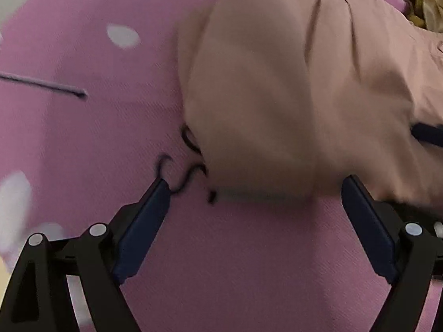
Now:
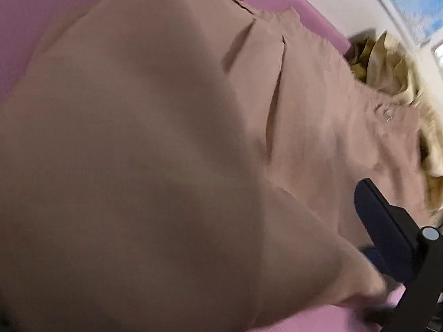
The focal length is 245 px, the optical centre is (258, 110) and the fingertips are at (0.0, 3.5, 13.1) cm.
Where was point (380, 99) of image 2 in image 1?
[440, 38]
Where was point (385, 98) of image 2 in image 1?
out of view
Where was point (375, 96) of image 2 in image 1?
[436, 36]
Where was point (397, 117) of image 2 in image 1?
out of view
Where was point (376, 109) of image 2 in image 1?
[439, 46]
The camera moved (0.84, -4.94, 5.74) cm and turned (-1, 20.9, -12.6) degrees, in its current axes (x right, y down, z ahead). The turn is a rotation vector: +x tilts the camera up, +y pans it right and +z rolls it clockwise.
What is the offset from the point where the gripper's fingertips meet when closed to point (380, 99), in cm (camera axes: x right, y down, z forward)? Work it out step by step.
Match in image 1: (440, 38)
Lens distortion: too large to triangulate
Depth by eye ≈ 29.9 cm
Right of the camera ≈ 16.4 cm
Down from the camera ≈ -1.5 cm
Offset = (right, down, depth) - fingertips = (16.4, -1.5, 29.9) - (0.0, 3.5, 13.1) = (16.4, -5.0, 16.8) cm
Would closing now pinch that exact spot? no
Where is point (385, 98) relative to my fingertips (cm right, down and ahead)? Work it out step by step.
Match in image 1: out of view, so can't triangulate
Depth by eye ≈ 30.3 cm
Right of the camera ≈ 17.3 cm
Down from the camera ≈ -1.7 cm
Offset = (right, down, depth) - fingertips = (17.3, -1.7, 30.3) - (0.0, 3.5, 13.1) = (17.3, -5.2, 17.2) cm
Would closing now pinch that exact spot? no
